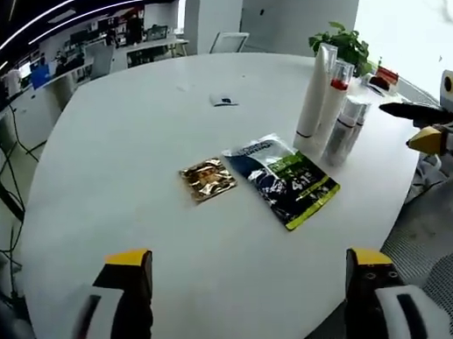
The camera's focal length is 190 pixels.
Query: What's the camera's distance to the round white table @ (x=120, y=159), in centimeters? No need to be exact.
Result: 26
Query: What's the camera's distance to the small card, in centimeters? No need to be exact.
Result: 44
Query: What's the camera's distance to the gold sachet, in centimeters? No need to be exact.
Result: 25
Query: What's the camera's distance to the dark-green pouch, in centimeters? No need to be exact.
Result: 26
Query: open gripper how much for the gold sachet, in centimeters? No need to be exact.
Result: 6
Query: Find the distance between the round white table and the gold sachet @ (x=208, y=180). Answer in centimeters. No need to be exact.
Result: 16
